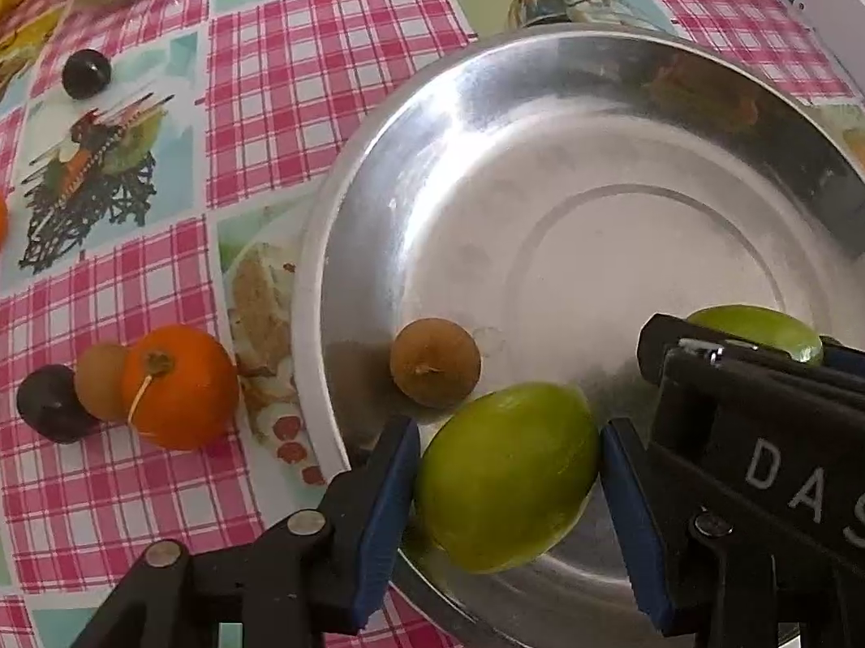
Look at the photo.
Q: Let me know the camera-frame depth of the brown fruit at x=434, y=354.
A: Approximately 5.2 inches
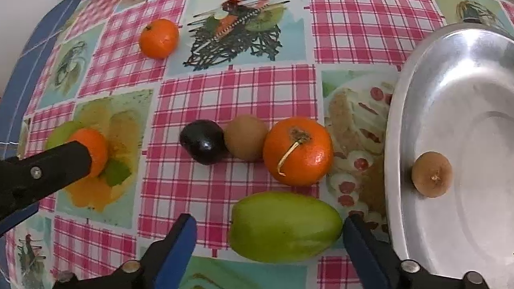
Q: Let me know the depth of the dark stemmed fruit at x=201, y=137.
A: Approximately 5.4 inches
